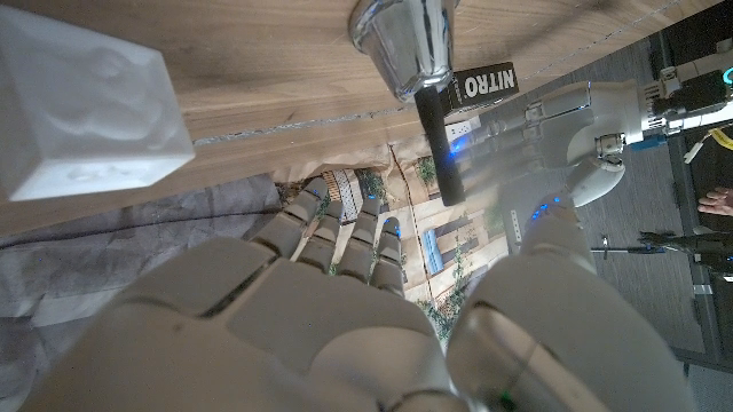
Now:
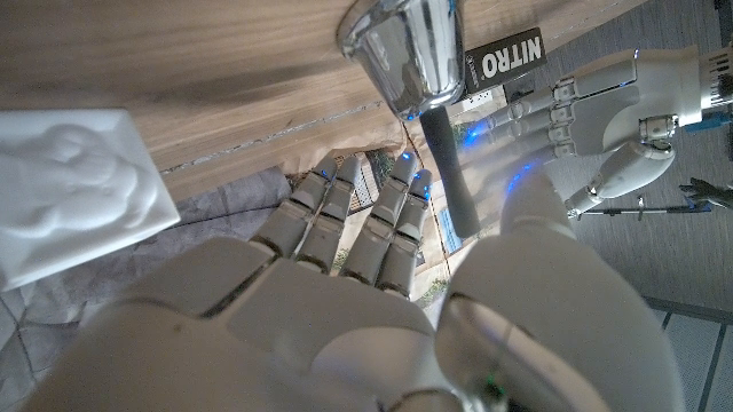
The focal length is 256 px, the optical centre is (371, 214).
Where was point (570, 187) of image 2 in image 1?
hidden
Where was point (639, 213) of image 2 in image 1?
[604, 252]
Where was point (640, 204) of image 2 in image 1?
[605, 244]
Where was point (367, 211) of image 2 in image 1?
[352, 224]
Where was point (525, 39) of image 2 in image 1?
[500, 70]
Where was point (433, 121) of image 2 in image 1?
[426, 102]
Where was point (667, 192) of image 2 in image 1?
[627, 235]
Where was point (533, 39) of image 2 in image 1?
[507, 71]
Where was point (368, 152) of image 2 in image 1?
[356, 170]
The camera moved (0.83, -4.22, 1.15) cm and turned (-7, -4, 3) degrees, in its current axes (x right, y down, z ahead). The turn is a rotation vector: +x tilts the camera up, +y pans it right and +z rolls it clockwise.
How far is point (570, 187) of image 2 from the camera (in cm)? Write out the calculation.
In image 1: hidden, so can't triangulate
Estimated depth ≈ 165.0 cm
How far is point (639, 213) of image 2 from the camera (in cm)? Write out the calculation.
In image 1: (604, 252)
Lens distortion: small
Without the rotation = (604, 252) rotated by (7, 4, -3) degrees = (638, 209)
Shift in y = 209 - 213 = -4 px, too small to triangulate
Estimated depth ≈ 143.5 cm
